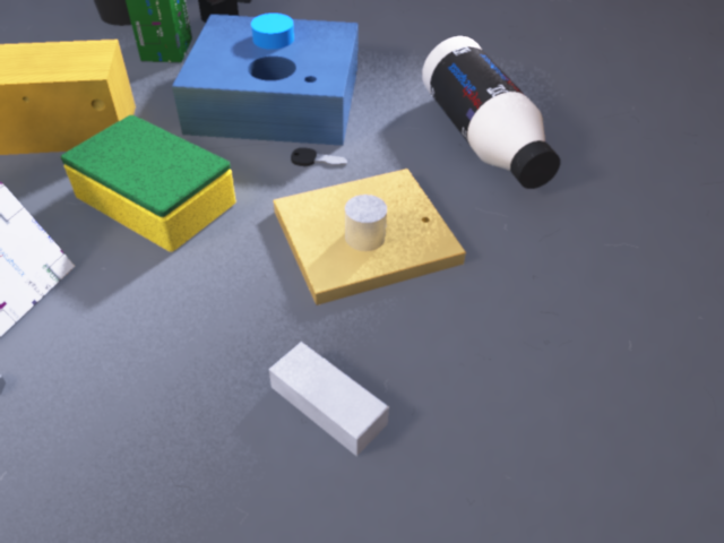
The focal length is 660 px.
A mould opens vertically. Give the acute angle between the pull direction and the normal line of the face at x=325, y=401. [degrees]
0°

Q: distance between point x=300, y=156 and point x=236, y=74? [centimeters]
7.7 centimetres

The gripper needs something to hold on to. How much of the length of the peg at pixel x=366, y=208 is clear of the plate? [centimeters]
2.4 centimetres

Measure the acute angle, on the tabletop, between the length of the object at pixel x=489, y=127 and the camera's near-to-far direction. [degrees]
20°

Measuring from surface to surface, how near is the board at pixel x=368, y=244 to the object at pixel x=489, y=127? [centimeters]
5.0 centimetres

